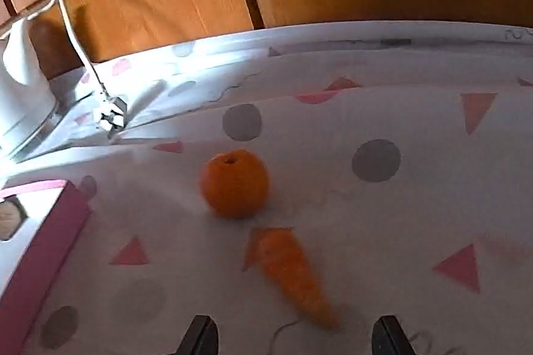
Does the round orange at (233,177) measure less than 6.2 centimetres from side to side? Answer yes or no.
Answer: Yes.
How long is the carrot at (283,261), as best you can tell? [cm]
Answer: 5.0 centimetres.
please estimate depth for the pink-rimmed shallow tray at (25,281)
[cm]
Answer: 17.6 centimetres.
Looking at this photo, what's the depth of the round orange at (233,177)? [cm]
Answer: 19.6 centimetres.
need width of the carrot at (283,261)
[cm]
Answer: 1.7 centimetres.
